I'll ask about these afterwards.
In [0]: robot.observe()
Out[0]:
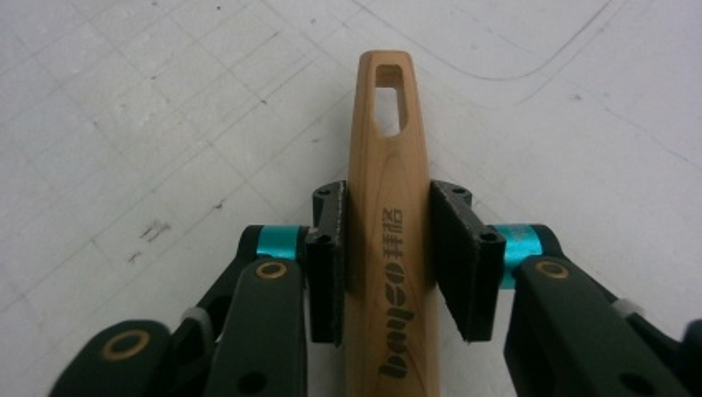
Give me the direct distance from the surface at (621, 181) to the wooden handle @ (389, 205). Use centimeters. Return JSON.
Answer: {"result_cm": 8.9}
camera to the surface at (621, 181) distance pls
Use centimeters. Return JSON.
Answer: {"result_cm": 11.8}
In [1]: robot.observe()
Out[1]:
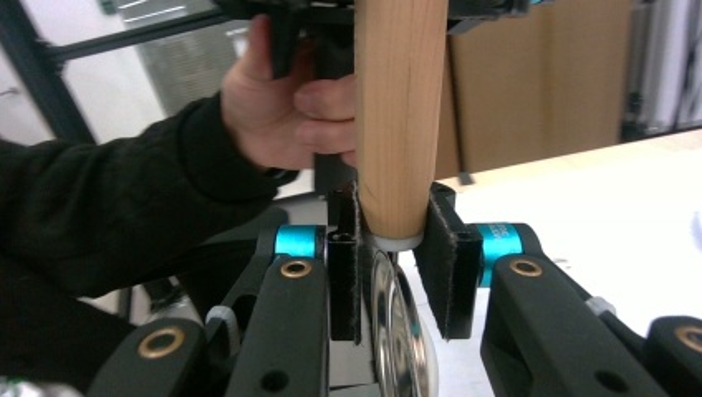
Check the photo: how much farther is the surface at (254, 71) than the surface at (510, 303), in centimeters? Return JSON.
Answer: {"result_cm": 13.3}
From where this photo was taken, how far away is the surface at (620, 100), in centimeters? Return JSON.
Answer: {"result_cm": 182.0}
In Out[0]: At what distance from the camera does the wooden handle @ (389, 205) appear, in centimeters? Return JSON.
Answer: {"result_cm": 8.1}
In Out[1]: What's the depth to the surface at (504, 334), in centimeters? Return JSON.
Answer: {"result_cm": 7.1}
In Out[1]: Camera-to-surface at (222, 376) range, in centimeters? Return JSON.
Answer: {"result_cm": 6.1}
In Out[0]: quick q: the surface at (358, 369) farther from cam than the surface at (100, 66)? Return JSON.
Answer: {"result": false}
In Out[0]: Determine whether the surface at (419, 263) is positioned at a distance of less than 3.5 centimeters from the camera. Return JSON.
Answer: {"result": false}
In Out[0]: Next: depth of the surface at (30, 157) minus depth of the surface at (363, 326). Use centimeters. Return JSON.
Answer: {"result_cm": 4.9}
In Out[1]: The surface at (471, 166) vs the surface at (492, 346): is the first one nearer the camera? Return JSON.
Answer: {"result": false}
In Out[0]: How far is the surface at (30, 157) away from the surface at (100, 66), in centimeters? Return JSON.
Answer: {"result_cm": 4.0}
